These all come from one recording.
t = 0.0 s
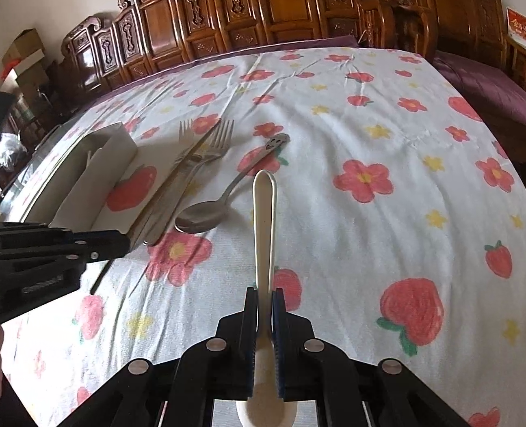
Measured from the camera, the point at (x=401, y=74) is 36.0 cm away.
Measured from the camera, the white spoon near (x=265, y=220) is 15.1 cm away.
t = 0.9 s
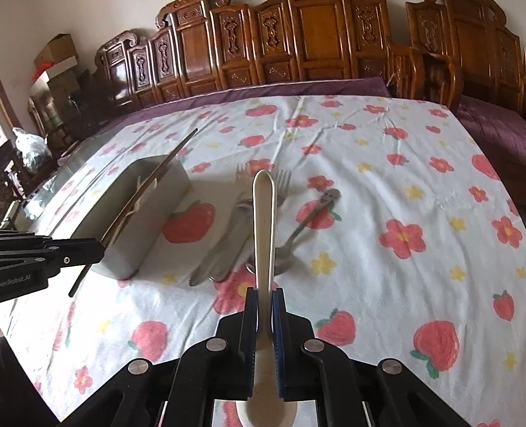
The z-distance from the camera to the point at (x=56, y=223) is 44.5 cm.
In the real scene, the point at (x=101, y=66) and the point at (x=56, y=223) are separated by 172.8 cm, point to point.
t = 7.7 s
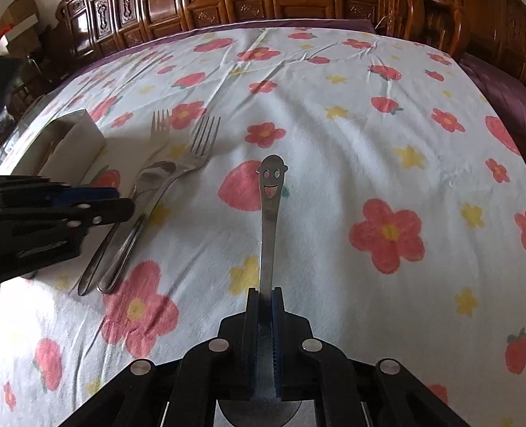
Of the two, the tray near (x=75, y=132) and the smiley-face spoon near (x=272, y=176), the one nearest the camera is the smiley-face spoon.
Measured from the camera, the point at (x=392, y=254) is 14.5 cm away.
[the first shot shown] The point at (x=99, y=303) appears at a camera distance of 19.2 cm.
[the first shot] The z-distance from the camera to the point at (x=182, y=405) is 4.9 cm.
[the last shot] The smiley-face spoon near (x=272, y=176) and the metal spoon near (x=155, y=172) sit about 11.8 cm from each other.
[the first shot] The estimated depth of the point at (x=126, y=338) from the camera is 16.5 cm.
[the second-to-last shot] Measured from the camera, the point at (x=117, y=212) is 38.1 cm away.
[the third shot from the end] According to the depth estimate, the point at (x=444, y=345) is 11.5 cm from the camera.
